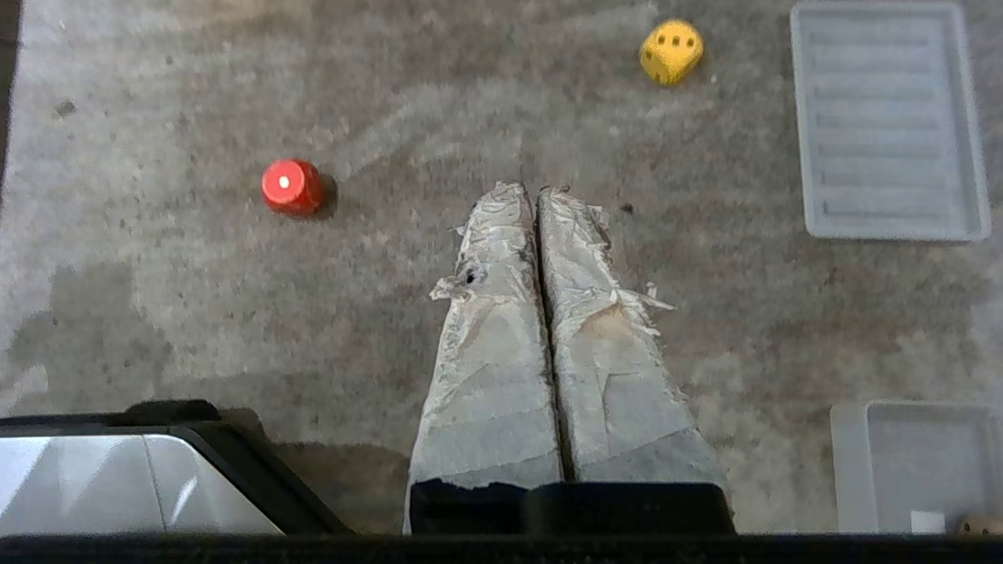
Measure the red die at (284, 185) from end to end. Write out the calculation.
Physical size ≈ 6.7 cm
Endpoints: (261, 183), (325, 190)
Size in pixels = sqrt((325 - 261)^2 + (190 - 183)^2) = 64 px
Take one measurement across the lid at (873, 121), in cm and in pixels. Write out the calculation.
Physical size ≈ 19.2 cm
Endpoints: (797, 128), (977, 113)
Size in pixels = sqrt((977 - 797)^2 + (128 - 113)^2) = 181 px
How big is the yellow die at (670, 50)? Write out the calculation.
Physical size ≈ 6.0 cm
Endpoints: (651, 31), (691, 71)
Size in pixels = sqrt((691 - 651)^2 + (71 - 31)^2) = 57 px
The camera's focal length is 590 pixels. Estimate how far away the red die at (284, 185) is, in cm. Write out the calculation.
Distance from the camera = focal length * physical size / size in pixels = 590 * 6.7 / 64 = 61.8 cm
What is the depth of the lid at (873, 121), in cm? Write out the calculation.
Distance from the camera = focal length * physical size / size in pixels = 590 * 19.2 / 181 = 62.6 cm
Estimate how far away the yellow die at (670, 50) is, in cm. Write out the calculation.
Distance from the camera = focal length * physical size / size in pixels = 590 * 6.0 / 57 = 62.1 cm
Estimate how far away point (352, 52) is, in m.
0.702
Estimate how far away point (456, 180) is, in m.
0.664
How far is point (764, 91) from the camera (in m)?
0.658
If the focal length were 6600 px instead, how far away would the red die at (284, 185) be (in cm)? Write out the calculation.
Distance from the camera = focal length * physical size / size in pixels = 6600 * 6.7 / 64 = 690.9 cm
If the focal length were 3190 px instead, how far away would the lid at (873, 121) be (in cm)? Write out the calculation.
Distance from the camera = focal length * physical size / size in pixels = 3190 * 19.2 / 181 = 338.4 cm
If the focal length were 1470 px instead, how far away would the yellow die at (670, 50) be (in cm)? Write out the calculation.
Distance from the camera = focal length * physical size / size in pixels = 1470 * 6.0 / 57 = 154.7 cm
